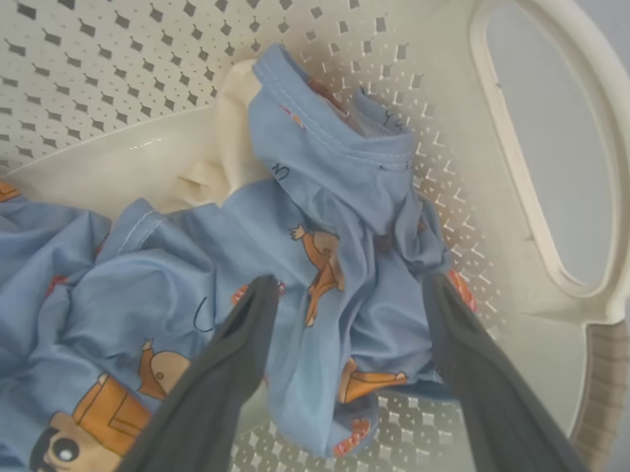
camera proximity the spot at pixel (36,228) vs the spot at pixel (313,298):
spot at pixel (313,298)
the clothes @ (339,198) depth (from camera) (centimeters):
12.0
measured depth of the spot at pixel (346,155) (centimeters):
11.7
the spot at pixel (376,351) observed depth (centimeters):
12.1
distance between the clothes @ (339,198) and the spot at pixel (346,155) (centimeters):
1.4
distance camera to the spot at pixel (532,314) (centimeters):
12.1
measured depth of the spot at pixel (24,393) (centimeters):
14.1
